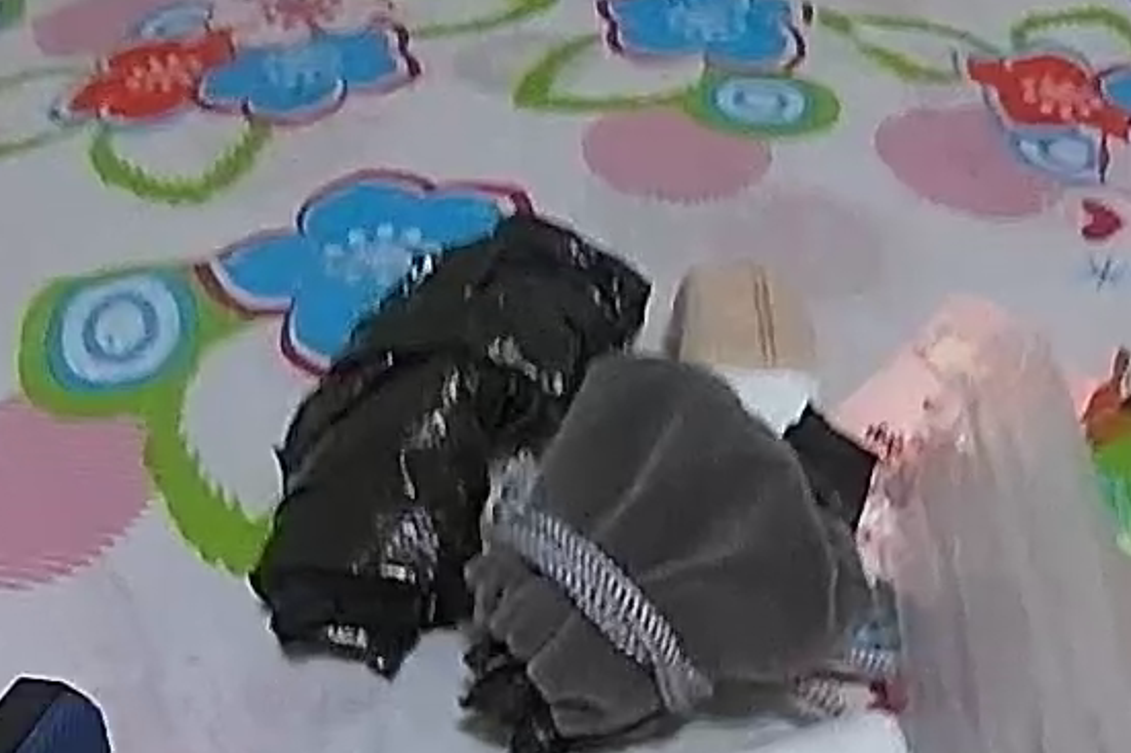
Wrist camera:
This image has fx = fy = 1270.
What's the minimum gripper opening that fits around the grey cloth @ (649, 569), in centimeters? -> 5.4 centimeters.
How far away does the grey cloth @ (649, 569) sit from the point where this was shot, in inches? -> 7.1 inches.
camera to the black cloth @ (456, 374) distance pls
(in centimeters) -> 22.4 centimeters.
